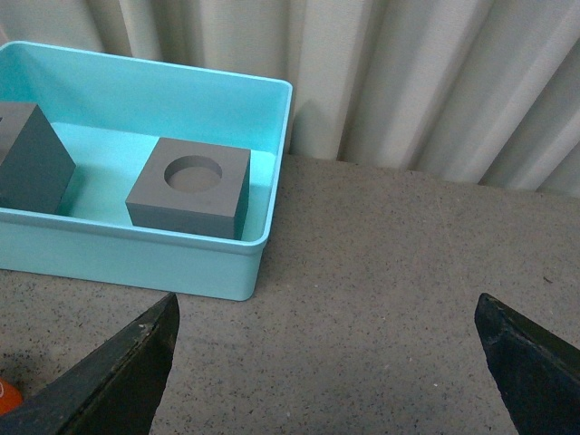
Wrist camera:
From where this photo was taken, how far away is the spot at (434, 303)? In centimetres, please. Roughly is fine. The spot at (434, 303) has a depth from the camera of 36 centimetres.
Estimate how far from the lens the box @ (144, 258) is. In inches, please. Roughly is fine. The box @ (144, 258) lies at roughly 11 inches from the camera.
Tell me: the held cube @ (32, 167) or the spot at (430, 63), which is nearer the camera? Between the held cube @ (32, 167) and the spot at (430, 63), the one more in the foreground is the held cube @ (32, 167).
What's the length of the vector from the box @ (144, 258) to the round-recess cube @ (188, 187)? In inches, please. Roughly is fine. Going straight from the box @ (144, 258) to the round-recess cube @ (188, 187) covers 3 inches.
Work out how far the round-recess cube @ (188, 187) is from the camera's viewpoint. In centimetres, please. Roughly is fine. The distance between the lens and the round-recess cube @ (188, 187) is 32 centimetres.
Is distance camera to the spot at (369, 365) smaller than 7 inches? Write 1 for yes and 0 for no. 0
